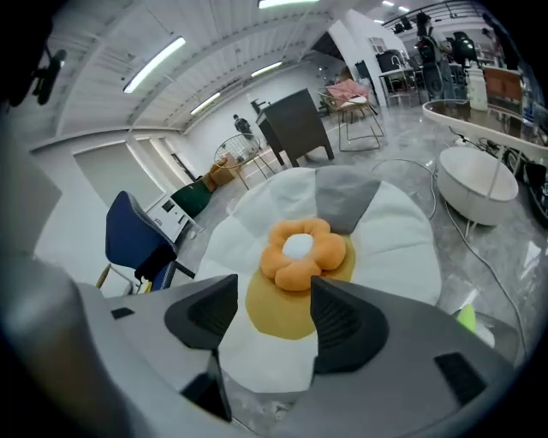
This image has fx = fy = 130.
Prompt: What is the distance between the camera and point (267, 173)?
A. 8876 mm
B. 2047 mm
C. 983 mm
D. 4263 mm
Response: B.

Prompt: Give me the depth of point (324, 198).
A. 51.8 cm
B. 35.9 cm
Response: A.

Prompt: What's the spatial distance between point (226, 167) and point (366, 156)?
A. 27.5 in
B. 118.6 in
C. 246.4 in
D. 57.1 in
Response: B.

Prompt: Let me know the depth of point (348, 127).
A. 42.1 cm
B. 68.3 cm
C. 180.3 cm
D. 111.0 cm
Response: C.

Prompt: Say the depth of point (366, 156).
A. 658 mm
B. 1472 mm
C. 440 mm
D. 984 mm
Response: D.

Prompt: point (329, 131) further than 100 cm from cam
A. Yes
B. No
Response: A.

